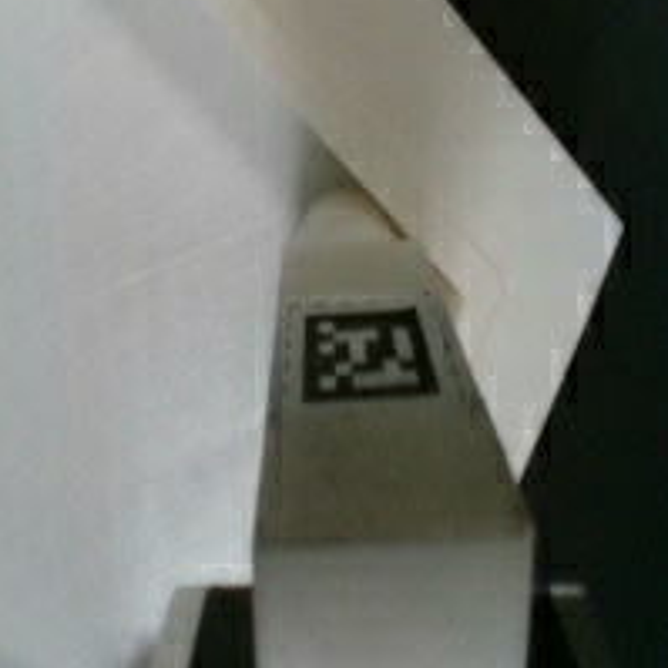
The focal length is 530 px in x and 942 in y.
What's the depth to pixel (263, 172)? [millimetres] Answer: Roughly 138 millimeters
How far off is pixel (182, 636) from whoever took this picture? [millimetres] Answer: Roughly 77 millimeters
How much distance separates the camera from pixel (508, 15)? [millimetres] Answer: Roughly 138 millimeters
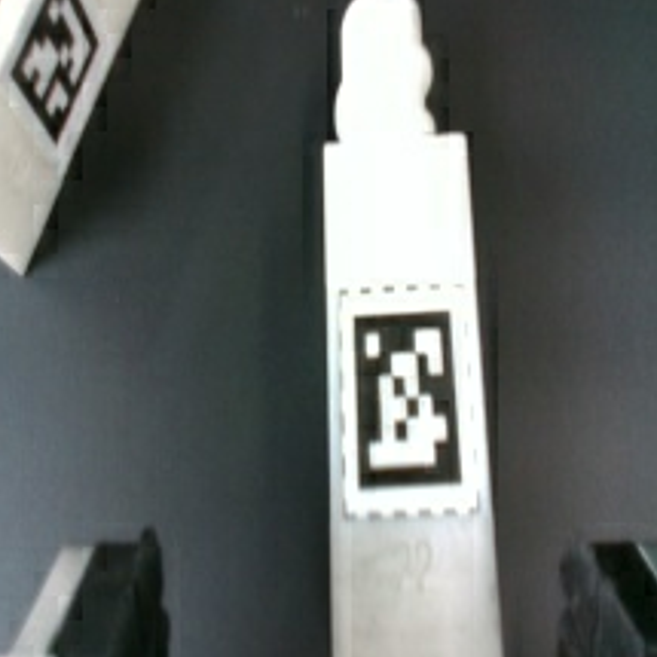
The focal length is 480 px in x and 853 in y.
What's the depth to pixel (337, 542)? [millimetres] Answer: Roughly 87 millimeters
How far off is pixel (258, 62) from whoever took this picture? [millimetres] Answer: Roughly 140 millimeters
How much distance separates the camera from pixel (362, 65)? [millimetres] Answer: Roughly 110 millimeters
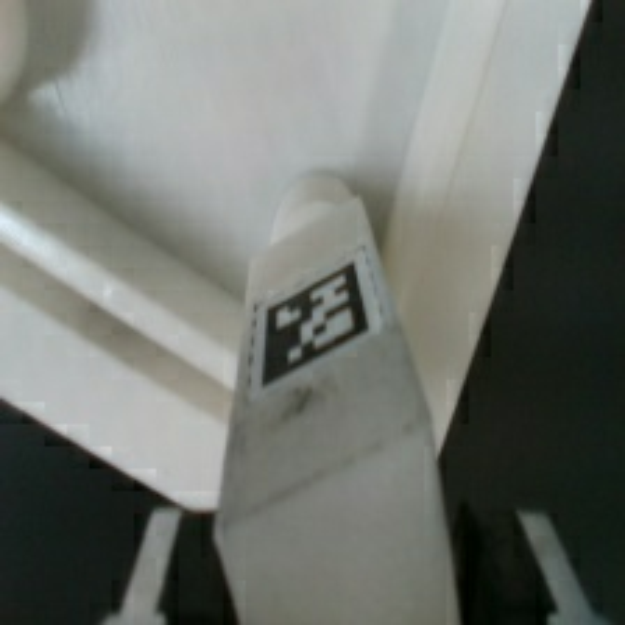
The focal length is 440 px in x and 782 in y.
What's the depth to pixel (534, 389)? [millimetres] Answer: Roughly 165 millimeters
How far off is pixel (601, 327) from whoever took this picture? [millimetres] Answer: Roughly 161 millimeters
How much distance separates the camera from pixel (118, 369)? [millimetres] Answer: Roughly 130 millimeters
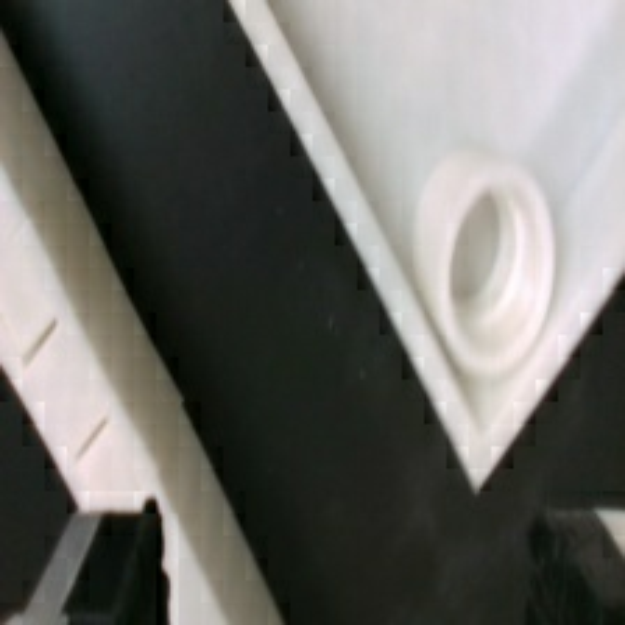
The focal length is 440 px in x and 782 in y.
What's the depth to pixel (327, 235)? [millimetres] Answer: Roughly 145 millimeters
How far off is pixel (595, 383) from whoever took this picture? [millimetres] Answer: Roughly 157 millimeters
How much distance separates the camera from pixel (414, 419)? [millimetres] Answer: Roughly 156 millimeters
